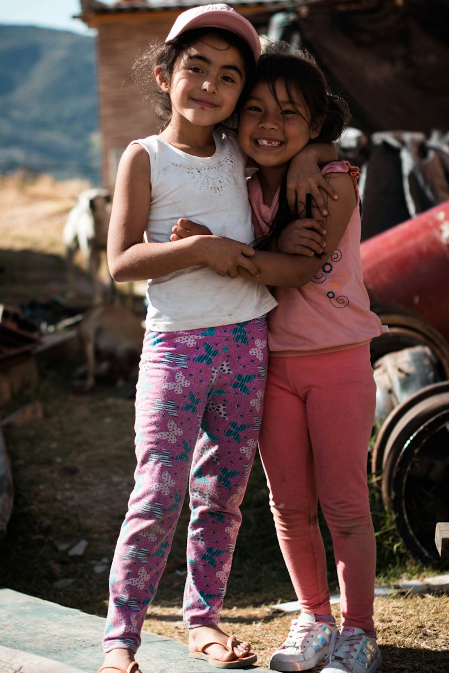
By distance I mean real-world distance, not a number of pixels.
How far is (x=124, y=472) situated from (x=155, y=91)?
2.85 m

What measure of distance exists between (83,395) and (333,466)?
4420mm

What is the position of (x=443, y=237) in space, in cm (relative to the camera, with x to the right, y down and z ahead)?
(137, -62, 494)

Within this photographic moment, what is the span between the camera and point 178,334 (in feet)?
7.27

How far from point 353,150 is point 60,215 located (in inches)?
454

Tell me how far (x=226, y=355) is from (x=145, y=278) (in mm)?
312

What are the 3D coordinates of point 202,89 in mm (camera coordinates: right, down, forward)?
(-61, -701, 2213)

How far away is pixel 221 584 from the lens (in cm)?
238

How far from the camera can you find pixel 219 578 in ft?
7.76

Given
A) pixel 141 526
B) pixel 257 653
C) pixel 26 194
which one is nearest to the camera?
pixel 141 526

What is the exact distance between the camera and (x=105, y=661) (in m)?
2.10

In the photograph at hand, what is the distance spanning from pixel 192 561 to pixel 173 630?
0.90m

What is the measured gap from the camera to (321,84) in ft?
7.41

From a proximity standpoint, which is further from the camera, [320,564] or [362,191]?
[362,191]

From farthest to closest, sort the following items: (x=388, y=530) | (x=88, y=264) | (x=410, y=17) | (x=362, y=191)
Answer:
(x=88, y=264), (x=410, y=17), (x=362, y=191), (x=388, y=530)

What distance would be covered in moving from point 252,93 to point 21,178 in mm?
22953

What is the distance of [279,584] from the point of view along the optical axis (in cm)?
347

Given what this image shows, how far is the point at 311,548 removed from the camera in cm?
240

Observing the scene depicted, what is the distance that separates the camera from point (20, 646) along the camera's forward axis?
8.02 ft

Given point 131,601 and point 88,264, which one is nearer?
point 131,601

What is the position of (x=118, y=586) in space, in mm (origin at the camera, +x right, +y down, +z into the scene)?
(-282, 666, 2138)

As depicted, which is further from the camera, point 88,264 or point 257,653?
point 88,264

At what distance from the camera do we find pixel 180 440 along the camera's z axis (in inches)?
86.1
